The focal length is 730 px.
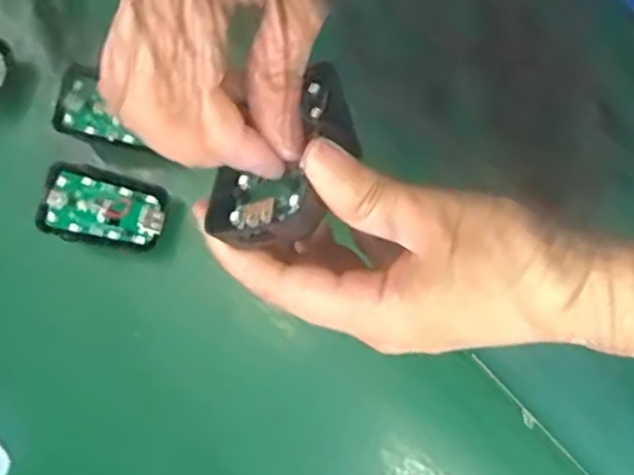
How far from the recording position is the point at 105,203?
0.438 meters

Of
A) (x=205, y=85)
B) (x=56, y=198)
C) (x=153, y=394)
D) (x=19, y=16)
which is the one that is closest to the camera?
(x=205, y=85)

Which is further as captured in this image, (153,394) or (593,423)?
(153,394)

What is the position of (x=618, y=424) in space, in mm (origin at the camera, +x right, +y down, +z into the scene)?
(186, 115, 442)

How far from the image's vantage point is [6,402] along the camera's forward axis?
0.685 m

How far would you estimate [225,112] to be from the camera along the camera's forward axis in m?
0.223

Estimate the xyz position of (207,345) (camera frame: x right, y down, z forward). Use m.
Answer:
(-0.111, 0.111, 0.766)

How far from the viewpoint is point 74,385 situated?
2.345ft

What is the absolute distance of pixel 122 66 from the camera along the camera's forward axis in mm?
229

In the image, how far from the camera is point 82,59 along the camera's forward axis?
50.1 centimetres

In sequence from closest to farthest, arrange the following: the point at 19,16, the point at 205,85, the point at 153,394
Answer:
the point at 205,85 → the point at 19,16 → the point at 153,394

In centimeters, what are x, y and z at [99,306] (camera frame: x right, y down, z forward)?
(-21.8, 6.9, 75.6)

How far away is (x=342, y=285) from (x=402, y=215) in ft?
0.104

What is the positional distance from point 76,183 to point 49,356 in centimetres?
33.7

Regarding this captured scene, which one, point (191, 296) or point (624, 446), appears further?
point (191, 296)

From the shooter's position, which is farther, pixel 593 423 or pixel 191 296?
pixel 191 296

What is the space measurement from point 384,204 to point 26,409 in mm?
561

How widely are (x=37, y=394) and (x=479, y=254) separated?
0.582 metres

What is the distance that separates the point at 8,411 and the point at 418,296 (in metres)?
0.563

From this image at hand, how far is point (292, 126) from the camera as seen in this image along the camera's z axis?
24.4 centimetres

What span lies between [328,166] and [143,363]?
565 mm

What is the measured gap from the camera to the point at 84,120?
44.3 centimetres

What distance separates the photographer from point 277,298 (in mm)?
246
